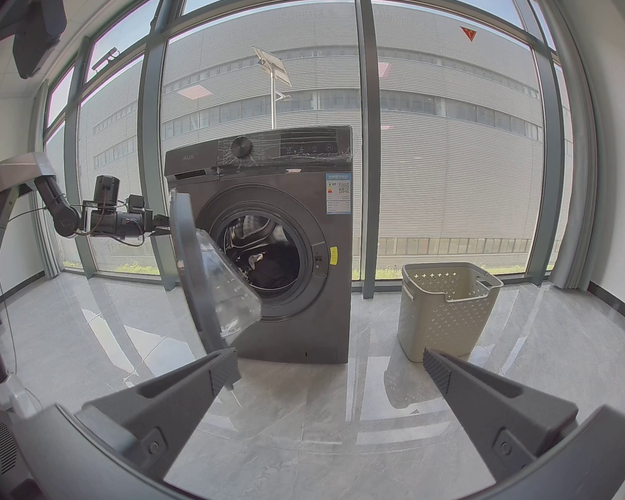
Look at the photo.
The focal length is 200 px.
| nearer to lens (pixel 366,142 / pixel 376,275) | Pixel 366,142. |
| shallower of pixel 408,262 and pixel 299,410 | Pixel 299,410. |
| pixel 480,219 z-depth | 1043 mm. |
| camera range to pixel 389,314 | 1010 mm. |
| camera-to-pixel 212,200 distance | 555 mm. |
| pixel 299,410 to pixel 389,314 straight line | 677 mm. |
